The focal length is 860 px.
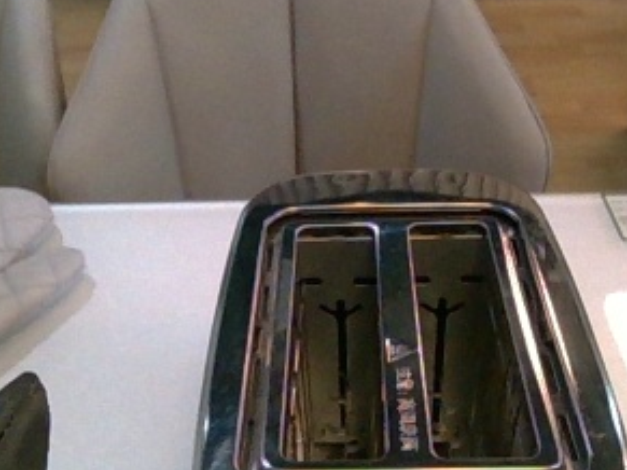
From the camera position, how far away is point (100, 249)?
2.419 ft

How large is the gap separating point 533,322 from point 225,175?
0.61 m

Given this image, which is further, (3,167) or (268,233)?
(3,167)

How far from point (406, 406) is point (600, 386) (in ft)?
0.24

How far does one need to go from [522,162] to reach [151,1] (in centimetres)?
40.9

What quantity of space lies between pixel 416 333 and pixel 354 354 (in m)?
0.10

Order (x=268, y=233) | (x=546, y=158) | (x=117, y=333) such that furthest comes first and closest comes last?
(x=546, y=158), (x=117, y=333), (x=268, y=233)

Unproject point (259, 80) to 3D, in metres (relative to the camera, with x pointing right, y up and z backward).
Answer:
(-0.057, 0.165, -0.919)

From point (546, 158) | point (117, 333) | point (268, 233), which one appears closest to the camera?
point (268, 233)

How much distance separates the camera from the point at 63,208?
31.35 inches

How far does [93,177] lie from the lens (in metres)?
0.84

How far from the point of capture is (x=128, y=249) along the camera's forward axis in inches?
29.01

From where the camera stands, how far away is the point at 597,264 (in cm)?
69.7

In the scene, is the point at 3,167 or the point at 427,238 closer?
the point at 427,238

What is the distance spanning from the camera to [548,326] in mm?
351

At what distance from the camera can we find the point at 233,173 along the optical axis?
0.93 meters

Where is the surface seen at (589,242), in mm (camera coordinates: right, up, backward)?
(234, -6, -723)

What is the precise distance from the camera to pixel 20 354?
0.62m

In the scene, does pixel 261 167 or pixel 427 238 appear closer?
pixel 427 238

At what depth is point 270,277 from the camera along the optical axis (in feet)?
1.28

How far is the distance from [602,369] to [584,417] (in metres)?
0.03

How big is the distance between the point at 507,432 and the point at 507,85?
0.57 metres

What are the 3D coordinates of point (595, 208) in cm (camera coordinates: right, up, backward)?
(25.4, 2.4, -76.6)
